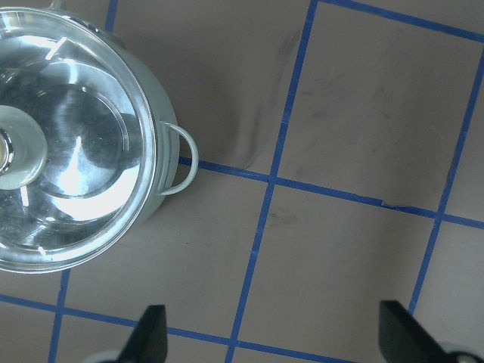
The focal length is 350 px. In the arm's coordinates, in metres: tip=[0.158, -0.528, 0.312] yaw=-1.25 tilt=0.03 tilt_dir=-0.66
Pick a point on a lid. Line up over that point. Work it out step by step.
Lid: pixel (76, 159)
Spot straight below the gripper: (247, 208)
Gap right in the picture ~ -0.188 m
Gap up in the picture ~ 0.070 m
Picture right, in the arm's axes = (cos(yaw), sin(yaw)) = (cos(-1.25), sin(-1.25)) = (0.315, -0.949)
Picture up, in the arm's axes = (-sin(yaw), cos(yaw)) = (0.949, 0.315)
Move = gap right * picture right + gap up * picture up = -0.188 * (0.315, -0.949) + 0.070 * (0.949, 0.315) = (0.007, 0.200) m
New position = tip + move = (0.158, -0.528) + (0.007, 0.200) = (0.165, -0.328) m
Length of the move = sqrt(0.007**2 + 0.200**2) = 0.200 m
Lined up before moving (within 0.02 m)? 0.200 >= 0.02, so no
